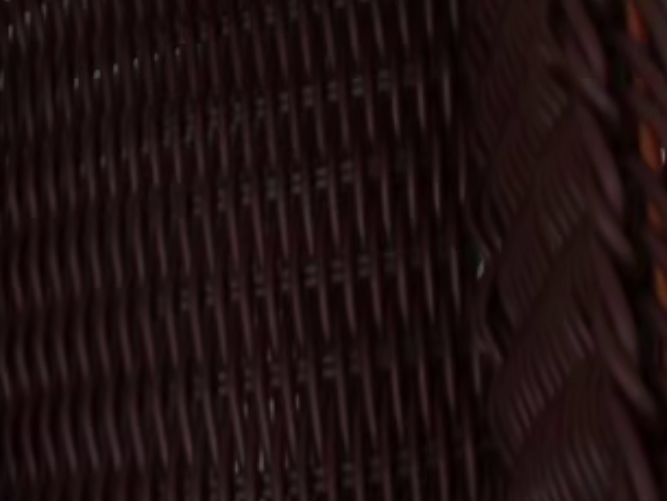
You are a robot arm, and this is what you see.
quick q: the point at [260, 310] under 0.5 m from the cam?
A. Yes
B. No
A
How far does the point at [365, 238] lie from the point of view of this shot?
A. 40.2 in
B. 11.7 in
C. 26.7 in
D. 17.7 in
B
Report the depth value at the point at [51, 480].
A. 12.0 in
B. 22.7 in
A
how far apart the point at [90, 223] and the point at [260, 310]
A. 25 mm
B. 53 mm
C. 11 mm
B
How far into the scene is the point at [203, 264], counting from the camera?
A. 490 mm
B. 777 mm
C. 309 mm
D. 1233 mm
C
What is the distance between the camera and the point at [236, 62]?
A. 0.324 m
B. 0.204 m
A
